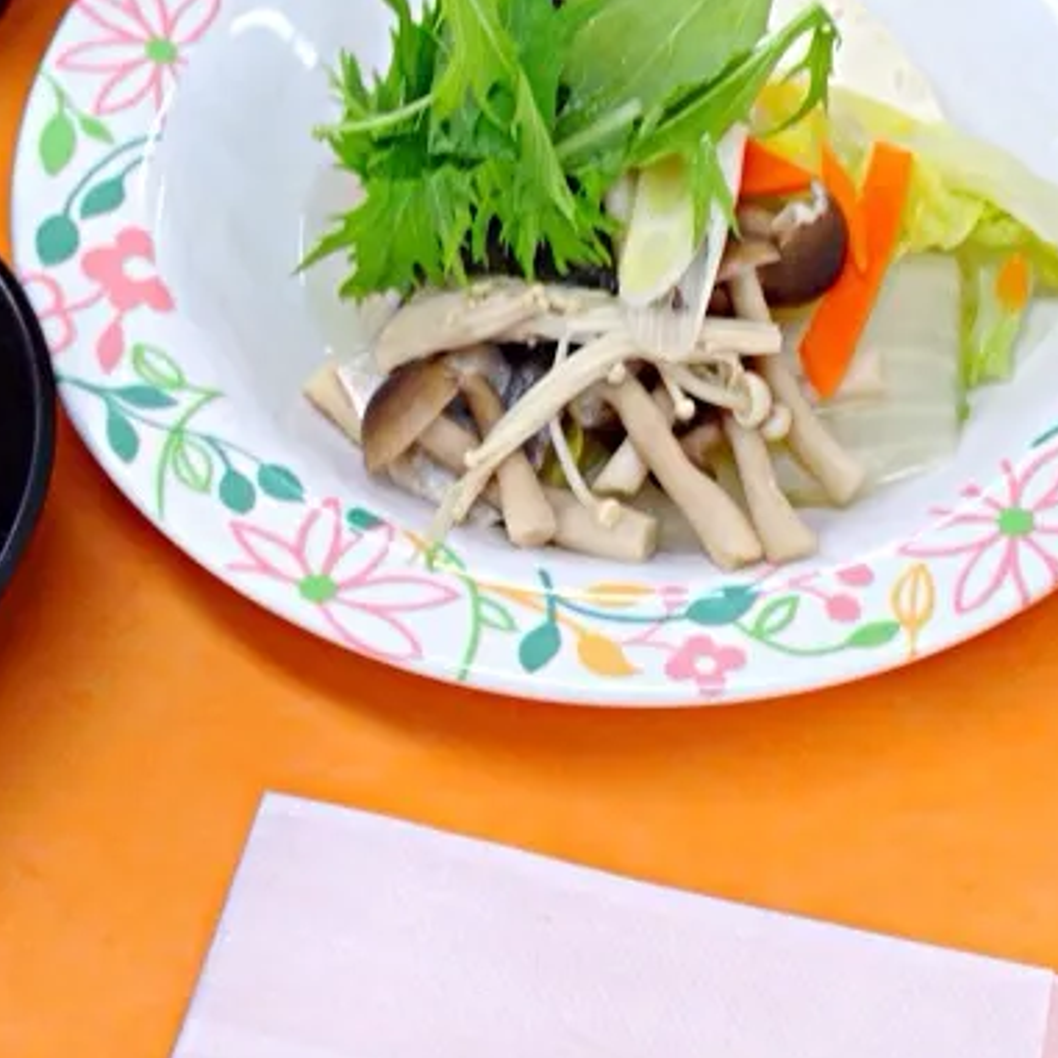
How long is the sliced carrot at [859, 270] physically?
Answer: 0.049 meters.
